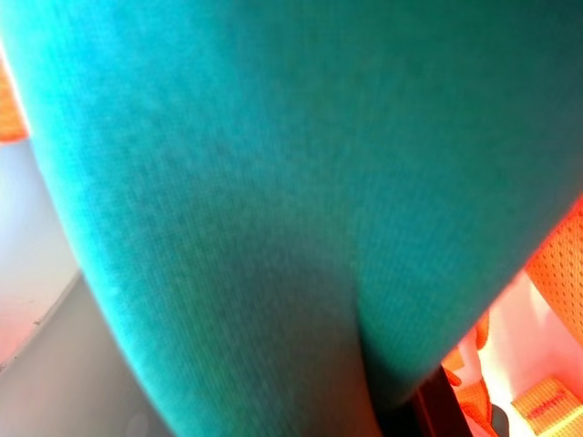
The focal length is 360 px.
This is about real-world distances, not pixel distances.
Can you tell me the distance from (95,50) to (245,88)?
0.020 m

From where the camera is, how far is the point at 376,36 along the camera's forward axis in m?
0.050

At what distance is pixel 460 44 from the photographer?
2.02 inches

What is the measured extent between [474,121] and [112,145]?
0.172ft

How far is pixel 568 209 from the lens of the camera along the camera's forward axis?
0.060 m

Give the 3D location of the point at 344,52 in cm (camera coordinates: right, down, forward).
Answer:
(0.8, -2.3, 5.0)

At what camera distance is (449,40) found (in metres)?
0.051

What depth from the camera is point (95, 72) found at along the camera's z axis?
0.047 meters

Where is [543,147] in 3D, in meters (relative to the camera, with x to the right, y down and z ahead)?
(0.040, -0.011, 0.056)

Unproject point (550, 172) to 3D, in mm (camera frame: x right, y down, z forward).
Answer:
(42, -7, 57)

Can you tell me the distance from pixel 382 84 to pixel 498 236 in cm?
3.1

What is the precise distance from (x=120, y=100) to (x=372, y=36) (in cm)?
3.6

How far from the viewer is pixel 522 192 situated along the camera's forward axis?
57mm

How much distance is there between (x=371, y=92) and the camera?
2.05 inches

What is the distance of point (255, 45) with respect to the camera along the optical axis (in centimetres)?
4.9

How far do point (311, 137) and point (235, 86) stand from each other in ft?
0.042

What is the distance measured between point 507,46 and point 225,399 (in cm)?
6.6

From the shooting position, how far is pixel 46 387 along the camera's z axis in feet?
0.212
